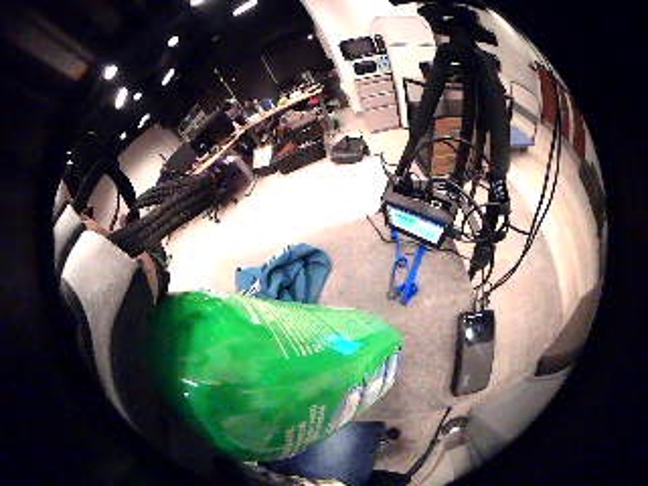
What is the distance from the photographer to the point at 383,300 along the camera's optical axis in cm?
26.4

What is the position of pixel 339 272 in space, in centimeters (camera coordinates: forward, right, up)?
(32.4, 2.2, -8.3)

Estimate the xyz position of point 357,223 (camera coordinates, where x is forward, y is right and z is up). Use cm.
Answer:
(37.4, 7.0, 2.5)

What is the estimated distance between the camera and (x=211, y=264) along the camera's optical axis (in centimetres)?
134.4

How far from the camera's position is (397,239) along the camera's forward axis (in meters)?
0.306

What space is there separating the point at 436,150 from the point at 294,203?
1199 mm

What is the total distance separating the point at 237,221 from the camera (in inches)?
61.01

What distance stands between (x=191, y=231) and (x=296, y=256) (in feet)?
9.168

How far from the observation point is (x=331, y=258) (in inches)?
13.71

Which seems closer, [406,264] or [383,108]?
[406,264]

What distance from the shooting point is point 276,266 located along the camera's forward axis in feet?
0.937

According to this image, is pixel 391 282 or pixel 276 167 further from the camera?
pixel 276 167

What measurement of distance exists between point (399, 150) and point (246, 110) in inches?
92.18

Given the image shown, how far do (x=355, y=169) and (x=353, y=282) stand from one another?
1.221 m

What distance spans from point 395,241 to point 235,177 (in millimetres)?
2827

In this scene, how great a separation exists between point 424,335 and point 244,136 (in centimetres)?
293.6

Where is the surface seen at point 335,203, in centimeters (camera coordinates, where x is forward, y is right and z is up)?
(116.9, 4.8, 23.7)

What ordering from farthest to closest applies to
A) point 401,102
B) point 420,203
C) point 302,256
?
1. point 401,102
2. point 302,256
3. point 420,203

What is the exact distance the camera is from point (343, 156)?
4.395ft

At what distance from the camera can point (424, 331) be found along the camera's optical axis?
0.207m

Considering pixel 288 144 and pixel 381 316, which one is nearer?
pixel 381 316

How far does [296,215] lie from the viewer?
4.083 feet

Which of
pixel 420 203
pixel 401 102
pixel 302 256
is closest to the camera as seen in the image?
pixel 420 203
